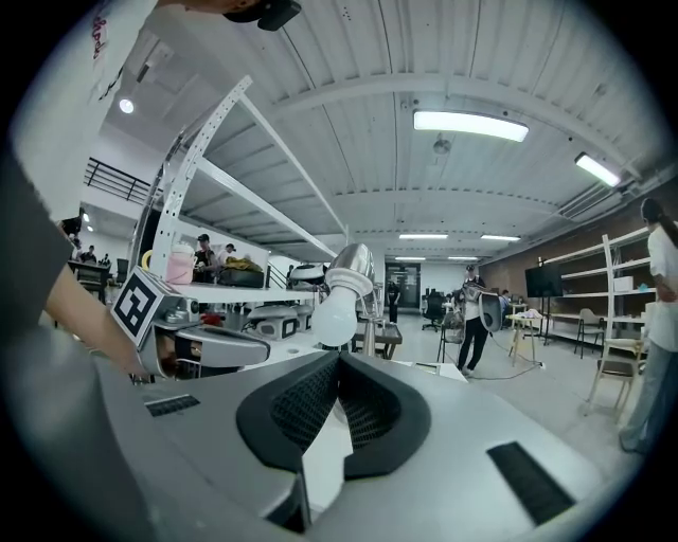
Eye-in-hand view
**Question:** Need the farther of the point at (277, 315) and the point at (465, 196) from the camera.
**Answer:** The point at (465, 196).

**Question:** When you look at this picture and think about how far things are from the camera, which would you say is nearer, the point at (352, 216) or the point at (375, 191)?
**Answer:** The point at (375, 191).

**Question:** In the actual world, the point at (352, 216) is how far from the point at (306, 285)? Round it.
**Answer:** Approx. 3.0 m.

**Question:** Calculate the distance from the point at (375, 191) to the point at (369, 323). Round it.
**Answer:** Approx. 2.9 m.

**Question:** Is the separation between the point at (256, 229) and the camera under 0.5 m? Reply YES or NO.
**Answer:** NO.

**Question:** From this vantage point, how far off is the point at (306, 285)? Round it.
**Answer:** Approx. 1.3 m.

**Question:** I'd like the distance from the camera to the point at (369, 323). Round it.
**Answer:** Approx. 0.3 m.

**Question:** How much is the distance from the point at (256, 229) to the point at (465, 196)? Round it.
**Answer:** Approx. 3.3 m.

